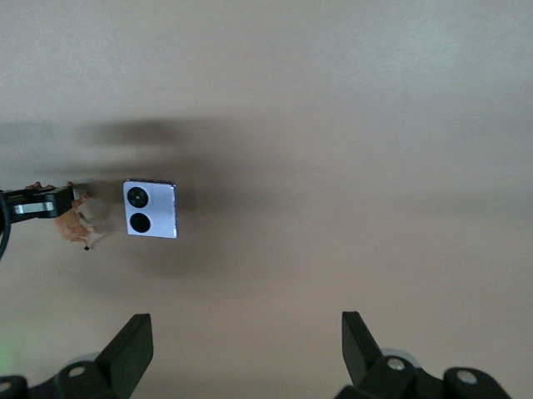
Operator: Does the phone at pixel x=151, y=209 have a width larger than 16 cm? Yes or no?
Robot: No.
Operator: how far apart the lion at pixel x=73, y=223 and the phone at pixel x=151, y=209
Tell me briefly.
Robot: The distance is about 11.4 cm.
